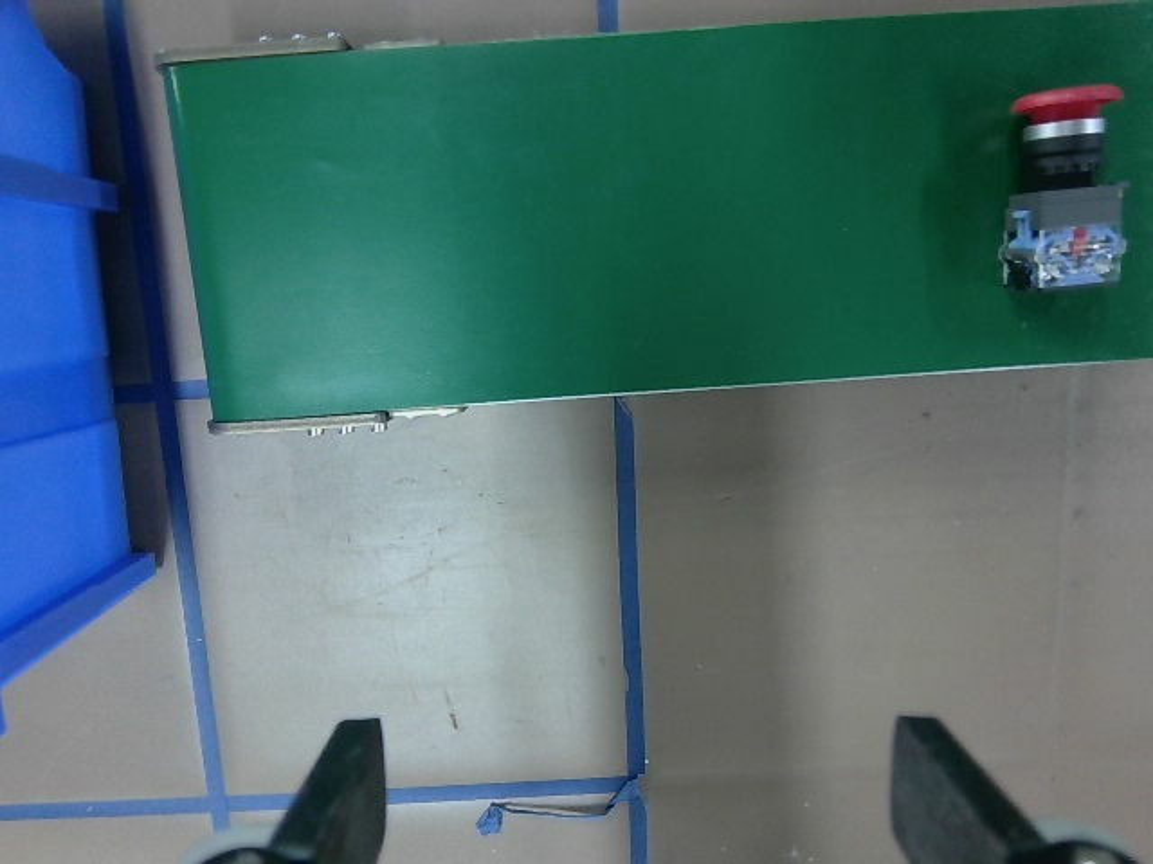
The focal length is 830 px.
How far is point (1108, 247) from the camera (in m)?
0.34
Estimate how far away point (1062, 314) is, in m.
0.36
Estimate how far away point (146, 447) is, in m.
0.44
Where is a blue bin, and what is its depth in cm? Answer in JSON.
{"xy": [69, 566], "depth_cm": 38.2}
